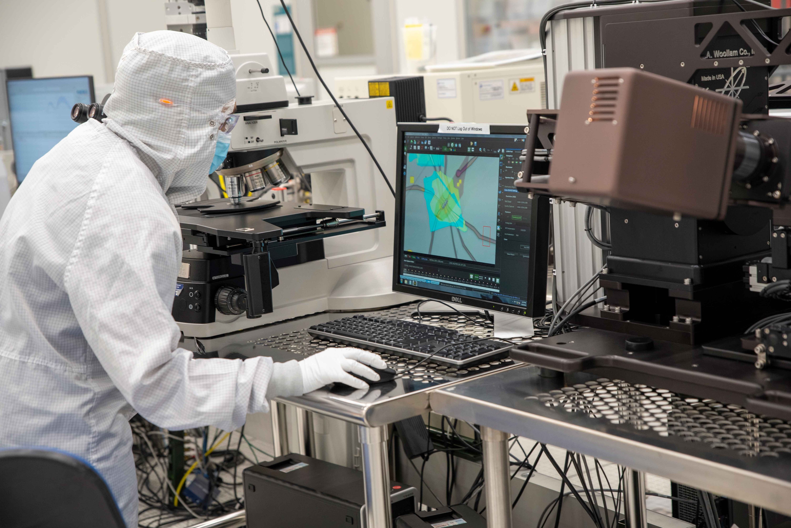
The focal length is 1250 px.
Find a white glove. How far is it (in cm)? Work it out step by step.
Pixel: (339, 368)
Edges: (302, 372), (386, 363)
Span in pixels = sqrt((386 - 302)^2 + (372 - 363)^2) = 84 px
Physical span: about 15.9 cm
Distance = focal length * physical span / span in pixels = 1250 * 15.9 / 84 = 236.6 cm
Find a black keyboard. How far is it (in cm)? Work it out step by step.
Pixel: (409, 339)
Edges: (311, 326), (507, 353)
Span in pixels = sqrt((507 - 311)^2 + (353 - 326)^2) = 198 px
Physical span: about 41.1 cm
Distance = focal length * physical span / span in pixels = 1250 * 41.1 / 198 = 259.5 cm
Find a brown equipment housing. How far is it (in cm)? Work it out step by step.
Pixel: (645, 142)
Edges: (558, 126), (733, 160)
Span in pixels = sqrt((733 - 558)^2 + (160 - 126)^2) = 178 px
Physical span: about 27.4 cm
Distance = focal length * physical span / span in pixels = 1250 * 27.4 / 178 = 192.4 cm
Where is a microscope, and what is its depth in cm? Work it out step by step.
Pixel: (296, 234)
Edges: (239, 329), (346, 101)
Span in pixels = sqrt((346 - 239)^2 + (329 - 101)^2) = 252 px
Physical span: about 59.0 cm
Distance = focal length * physical span / span in pixels = 1250 * 59.0 / 252 = 292.7 cm
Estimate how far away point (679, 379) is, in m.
2.114
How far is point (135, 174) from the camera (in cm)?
226.9
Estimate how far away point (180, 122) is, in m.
2.325
